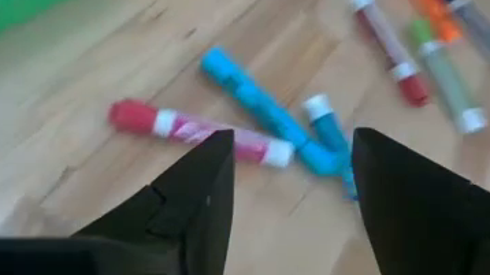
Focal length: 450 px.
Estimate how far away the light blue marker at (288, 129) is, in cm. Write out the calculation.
Physical size: about 12.6 cm
Endpoints: (204, 54), (337, 173)
Size in the image = sqrt((337 - 204)^2 + (173 - 54)^2) = 178 px
Depth = focal length * physical size / size in the image = 450 * 12.6 / 178 = 31.9 cm
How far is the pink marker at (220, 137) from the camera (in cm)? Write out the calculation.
Physical size: about 12.2 cm
Endpoints: (109, 110), (291, 155)
Size in the image = sqrt((291 - 109)^2 + (155 - 110)^2) = 187 px
Depth = focal length * physical size / size in the image = 450 * 12.2 / 187 = 29.4 cm
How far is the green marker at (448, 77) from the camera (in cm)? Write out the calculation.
Physical size: about 12.0 cm
Endpoints: (417, 19), (477, 132)
Size in the image = sqrt((477 - 417)^2 + (132 - 19)^2) = 128 px
Depth = focal length * physical size / size in the image = 450 * 12.0 / 128 = 42.2 cm
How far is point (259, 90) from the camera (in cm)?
31.6
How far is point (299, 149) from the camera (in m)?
0.312
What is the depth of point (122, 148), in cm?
27.6
